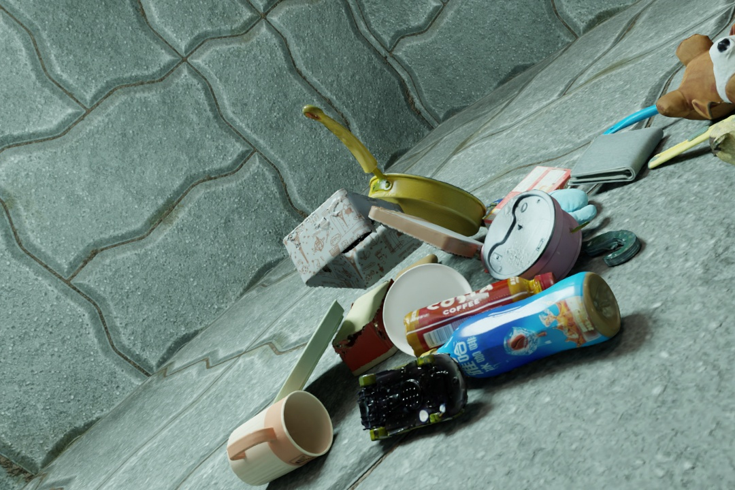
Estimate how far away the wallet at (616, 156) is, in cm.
91.2
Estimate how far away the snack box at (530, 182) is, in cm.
99.5
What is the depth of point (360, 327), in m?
0.923
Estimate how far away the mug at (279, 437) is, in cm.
75.4
